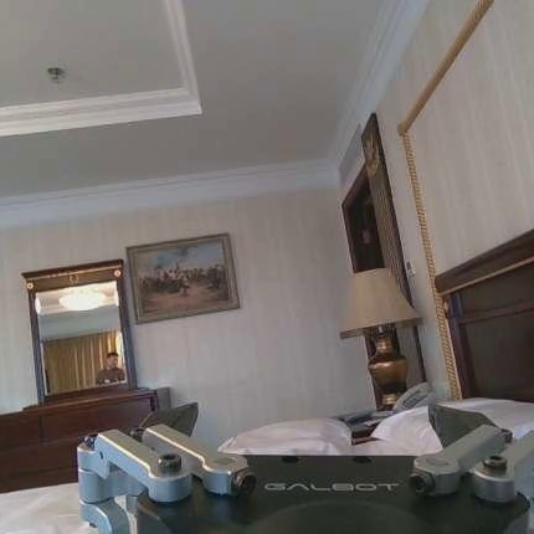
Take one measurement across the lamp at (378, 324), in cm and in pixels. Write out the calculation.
Physical size ≈ 52.0 cm
Edge pixels: (352, 280), (406, 370)
Size in pixels = √((406 − 352)² + (370 − 280)²) = 105 px
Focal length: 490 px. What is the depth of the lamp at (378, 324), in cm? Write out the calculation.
Distance from the camera = focal length × physical size / size in pixels = 490 × 52.0 / 105 = 242.7 cm
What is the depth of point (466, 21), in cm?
160.8
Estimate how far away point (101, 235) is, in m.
3.558
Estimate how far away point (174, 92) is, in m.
2.736
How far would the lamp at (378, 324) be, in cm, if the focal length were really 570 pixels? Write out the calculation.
Distance from the camera = focal length × physical size / size in pixels = 570 × 52.0 / 105 = 282.3 cm
